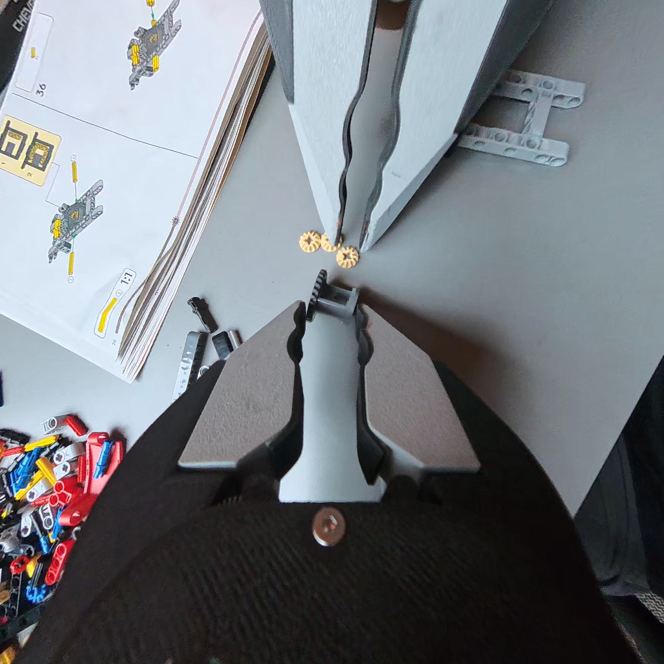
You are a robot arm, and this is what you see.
[request] What distance is the grey table at (502, 287) from the camera at (cm)? Just the number.
[reply] 14.6
[request] Camera-to-black gear at (332, 300) range (cm)? Just the number.
[reply] 15.1
[request] From this vantage point, how far off is point (322, 358) (cm)? Just the number.
[reply] 15.9
[request] Distance between the grey table at (502, 287) and point (395, 253) please
In cm, please. Just the number.
[reply] 5.9
[request] Tell me which of point (488, 297) and point (22, 182) sits nearer to the lens.
[reply] point (488, 297)
[request] Point (597, 634) — depth (cm)? Just the number.
[reply] 4.1
[request] Which is more close to camera, point (250, 349) or point (395, 253)?
[reply] point (250, 349)
